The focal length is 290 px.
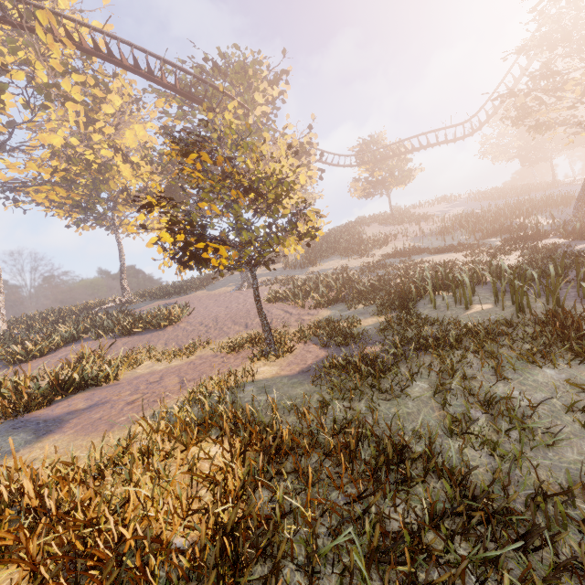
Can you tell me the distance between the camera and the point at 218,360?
9719mm

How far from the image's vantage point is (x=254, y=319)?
14.2 metres

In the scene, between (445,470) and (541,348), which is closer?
(445,470)

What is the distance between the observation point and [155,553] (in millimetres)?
2479

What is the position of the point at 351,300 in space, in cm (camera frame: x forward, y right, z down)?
(1323, 267, 35)

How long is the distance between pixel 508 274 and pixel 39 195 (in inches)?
1319

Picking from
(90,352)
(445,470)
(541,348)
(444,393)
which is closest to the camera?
(445,470)

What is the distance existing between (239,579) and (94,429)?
14.9 feet

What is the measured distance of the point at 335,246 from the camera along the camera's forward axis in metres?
36.2

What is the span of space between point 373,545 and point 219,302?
20088mm

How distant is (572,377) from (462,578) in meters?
4.11

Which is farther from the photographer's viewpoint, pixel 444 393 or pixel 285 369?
pixel 285 369

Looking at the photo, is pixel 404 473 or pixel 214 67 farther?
pixel 214 67

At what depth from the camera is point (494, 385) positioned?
15.9 feet

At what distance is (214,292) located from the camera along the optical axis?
27828 millimetres

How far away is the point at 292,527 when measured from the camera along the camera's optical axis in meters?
2.80

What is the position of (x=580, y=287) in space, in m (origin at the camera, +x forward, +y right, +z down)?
(8.80, 8.67, -0.15)

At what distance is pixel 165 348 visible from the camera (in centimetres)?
1290

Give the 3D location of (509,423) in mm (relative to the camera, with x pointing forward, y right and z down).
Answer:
(4047, 3004, 1815)

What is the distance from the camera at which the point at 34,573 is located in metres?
2.36

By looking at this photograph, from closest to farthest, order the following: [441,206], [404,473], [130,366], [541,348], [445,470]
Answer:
[445,470] < [404,473] < [541,348] < [130,366] < [441,206]

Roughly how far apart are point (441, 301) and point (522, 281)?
7.81 ft

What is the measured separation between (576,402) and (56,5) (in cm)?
4312
